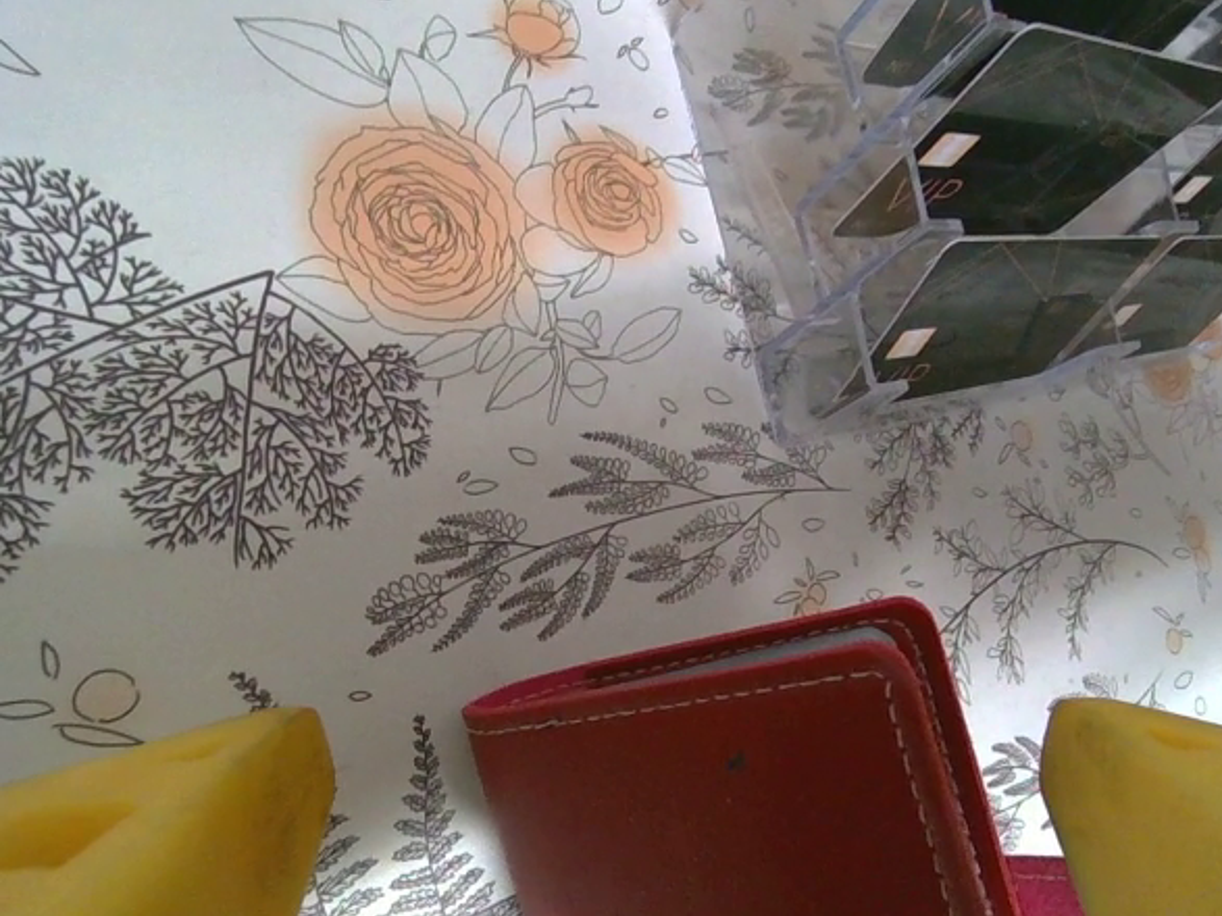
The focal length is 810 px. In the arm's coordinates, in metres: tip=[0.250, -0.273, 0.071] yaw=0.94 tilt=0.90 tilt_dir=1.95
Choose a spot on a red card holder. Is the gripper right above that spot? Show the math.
Red card holder: pixel (771, 783)
Spot straight below the gripper: (636, 733)
Error right in the picture ≈ 0.010 m
Error up in the picture ≈ -0.005 m
Picture right, in the arm's axes = (cos(yaw), sin(yaw)) = (cos(0.94), sin(0.94)) = (0.590, 0.808)
Picture up, in the arm's axes = (-sin(yaw), cos(yaw)) = (-0.808, 0.590)
Move = error right × picture right + error up × picture up = 0.010 × (0.590, 0.808) + (-0.005) × (-0.808, 0.590) = (0.010, 0.005) m
New position = tip + move = (0.250, -0.273) + (0.010, 0.005) = (0.260, -0.268) m
Length of the move = √(0.010² + 0.005²) = 0.011 m
Lined up (within 0.02 m)? 0.011 < 0.02, so yes
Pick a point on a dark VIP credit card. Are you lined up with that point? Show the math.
Dark VIP credit card: pixel (1062, 113)
Spot straight below the gripper: (636, 733)
Error right in the picture ≈ 0.086 m
Error up in the picture ≈ 0.113 m
Picture right, in the arm's axes = (cos(yaw), sin(yaw)) = (cos(0.94), sin(0.94)) = (0.590, 0.808)
Picture up, in the arm's axes = (-sin(yaw), cos(yaw)) = (-0.808, 0.590)
Move = error right × picture right + error up × picture up = 0.086 × (0.590, 0.808) + 0.113 × (-0.808, 0.590) = (-0.041, 0.136) m
New position = tip + move = (0.250, -0.273) + (-0.041, 0.136) = (0.209, -0.137) m
Length of the move = √((-0.041)² + 0.136²) = 0.142 m
Lined up (within 0.02 m)? 0.142 ≥ 0.02, so no
